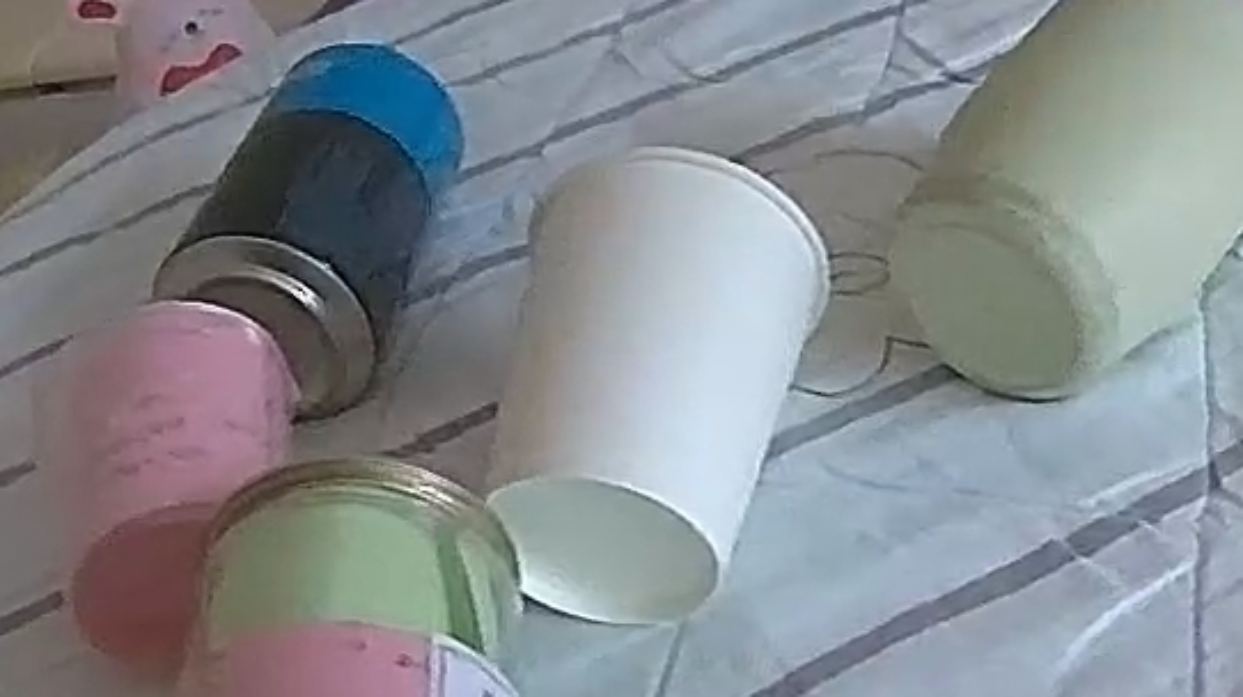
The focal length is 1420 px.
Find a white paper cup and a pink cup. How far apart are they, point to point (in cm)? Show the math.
White paper cup: pixel (650, 370), depth: about 28.7 cm
Pink cup: pixel (145, 457), depth: about 29.7 cm
Offset across the image: about 11.2 cm
Depth offset = 29.7 - 28.7 = 1.0 cm
Total distance = sqrt(offset across the image^2 + depth offset^2) = sqrt(11.2^2 + 1.0^2) = 11.2 cm
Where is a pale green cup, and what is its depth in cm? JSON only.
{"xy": [1095, 207], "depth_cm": 29.7}
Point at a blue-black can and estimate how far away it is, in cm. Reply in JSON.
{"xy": [326, 207], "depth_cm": 36.7}
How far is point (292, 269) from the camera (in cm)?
35.4
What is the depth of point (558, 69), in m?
0.52
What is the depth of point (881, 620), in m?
0.29
